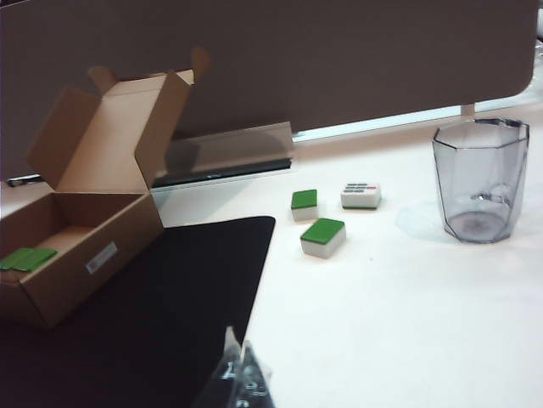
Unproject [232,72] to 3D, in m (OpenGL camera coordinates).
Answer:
(-0.081, 0.238, -0.708)

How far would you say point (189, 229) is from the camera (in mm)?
522

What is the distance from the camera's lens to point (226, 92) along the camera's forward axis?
2.383 ft

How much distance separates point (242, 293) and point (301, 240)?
0.279 feet

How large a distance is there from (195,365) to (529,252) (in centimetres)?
30.6

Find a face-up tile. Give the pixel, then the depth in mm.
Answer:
(361, 195), 470 mm

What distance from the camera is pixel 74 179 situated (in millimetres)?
587

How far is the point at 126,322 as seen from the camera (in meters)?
0.373

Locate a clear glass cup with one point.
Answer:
[479, 180]

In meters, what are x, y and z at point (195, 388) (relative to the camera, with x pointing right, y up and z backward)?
(-0.060, -0.138, -0.288)

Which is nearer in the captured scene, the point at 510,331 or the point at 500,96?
the point at 510,331

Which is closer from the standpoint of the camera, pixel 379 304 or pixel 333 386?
pixel 333 386

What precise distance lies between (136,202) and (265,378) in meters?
0.285

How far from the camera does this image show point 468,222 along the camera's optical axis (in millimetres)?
368

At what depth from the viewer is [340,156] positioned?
64.8 centimetres

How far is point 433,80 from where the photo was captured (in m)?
0.682

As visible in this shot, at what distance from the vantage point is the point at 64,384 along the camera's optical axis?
0.318 meters

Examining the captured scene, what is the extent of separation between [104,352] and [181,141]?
1.563 ft

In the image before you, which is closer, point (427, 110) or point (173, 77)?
point (173, 77)
